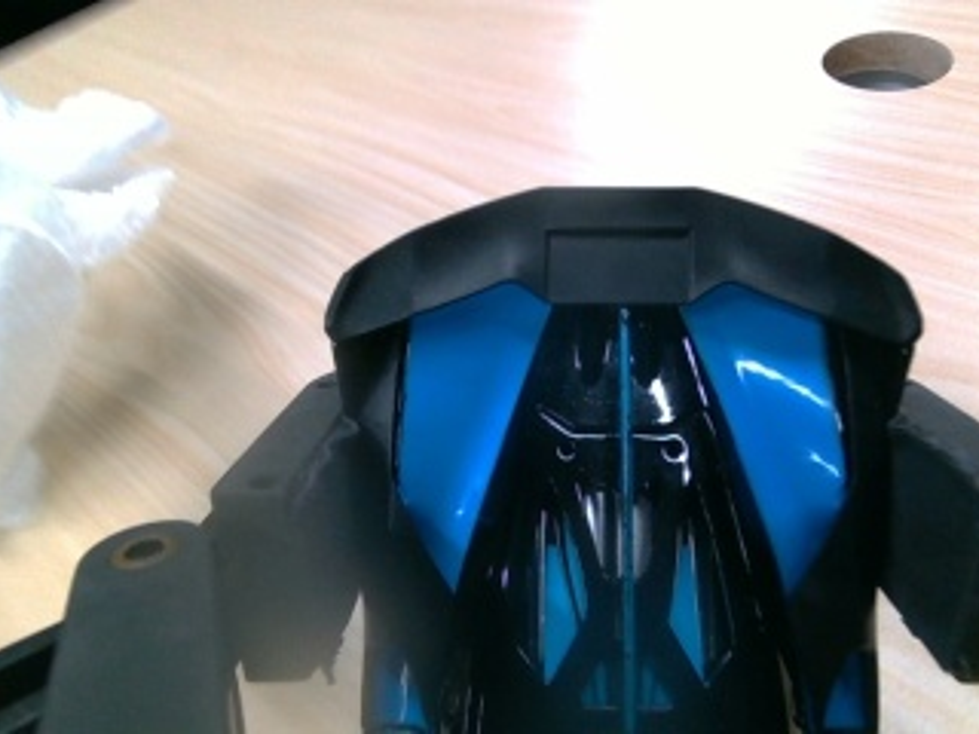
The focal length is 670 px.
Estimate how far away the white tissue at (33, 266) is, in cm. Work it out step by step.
Physical span ≈ 12.5 cm
Opposite edges: (33, 108), (33, 512)
Span in the image = 512 − 108 = 404 px
Depth = focal length × physical span / span in the image = 670 × 12.5 / 404 = 20.7 cm
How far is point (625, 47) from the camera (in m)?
0.317
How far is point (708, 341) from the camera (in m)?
0.074
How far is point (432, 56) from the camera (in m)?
0.346
